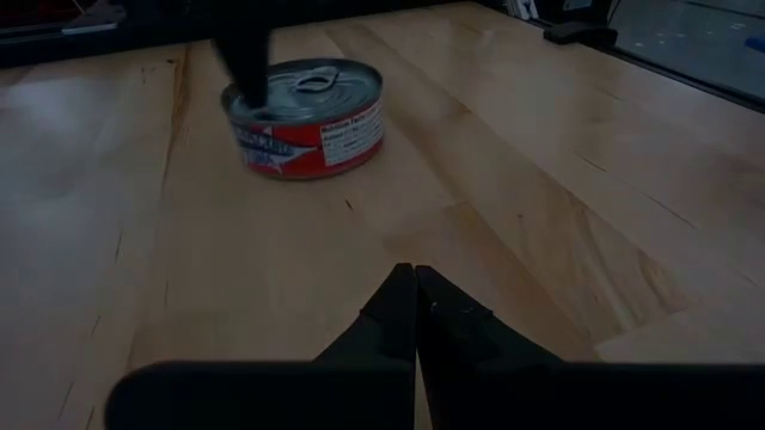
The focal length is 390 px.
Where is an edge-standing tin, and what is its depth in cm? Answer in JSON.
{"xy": [308, 136], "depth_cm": 18.1}
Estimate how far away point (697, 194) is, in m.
0.17
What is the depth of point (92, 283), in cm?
15.0
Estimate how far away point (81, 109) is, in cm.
28.3
